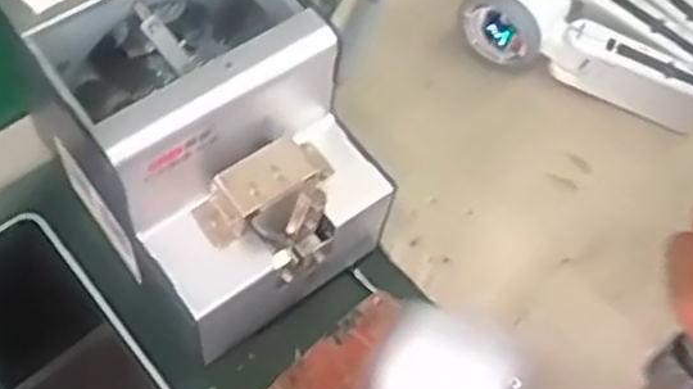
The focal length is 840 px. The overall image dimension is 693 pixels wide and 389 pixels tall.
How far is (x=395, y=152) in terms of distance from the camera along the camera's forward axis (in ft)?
1.750

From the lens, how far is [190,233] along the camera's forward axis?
0.411m

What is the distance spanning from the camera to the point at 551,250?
20.15 inches

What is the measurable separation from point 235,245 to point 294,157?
5.2 centimetres

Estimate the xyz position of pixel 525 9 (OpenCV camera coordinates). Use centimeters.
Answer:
(11.3, -11.7, 53.3)

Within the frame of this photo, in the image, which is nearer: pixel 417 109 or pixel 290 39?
pixel 290 39

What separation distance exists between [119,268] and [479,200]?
0.221 m

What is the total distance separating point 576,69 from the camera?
55.6 cm

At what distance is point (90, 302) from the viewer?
45.9cm

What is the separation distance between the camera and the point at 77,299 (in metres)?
0.457

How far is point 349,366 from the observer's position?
42.6 cm

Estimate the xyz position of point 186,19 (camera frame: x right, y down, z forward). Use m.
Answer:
(-0.091, -0.099, 0.469)

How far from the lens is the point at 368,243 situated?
19.46 inches

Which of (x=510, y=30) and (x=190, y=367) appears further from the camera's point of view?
(x=510, y=30)

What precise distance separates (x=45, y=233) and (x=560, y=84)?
34.3cm

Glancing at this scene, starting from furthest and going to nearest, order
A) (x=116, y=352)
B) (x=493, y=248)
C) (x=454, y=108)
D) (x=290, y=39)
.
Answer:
(x=454, y=108) > (x=493, y=248) > (x=116, y=352) > (x=290, y=39)

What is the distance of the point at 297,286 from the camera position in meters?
0.462

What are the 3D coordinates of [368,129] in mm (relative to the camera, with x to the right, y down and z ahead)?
(14, -42, 538)

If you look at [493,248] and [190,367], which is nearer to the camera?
[190,367]

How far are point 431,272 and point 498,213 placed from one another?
6.0cm

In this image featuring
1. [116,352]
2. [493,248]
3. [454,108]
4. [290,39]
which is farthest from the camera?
[454,108]

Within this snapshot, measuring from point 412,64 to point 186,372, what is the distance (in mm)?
256

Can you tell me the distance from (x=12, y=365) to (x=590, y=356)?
317 millimetres
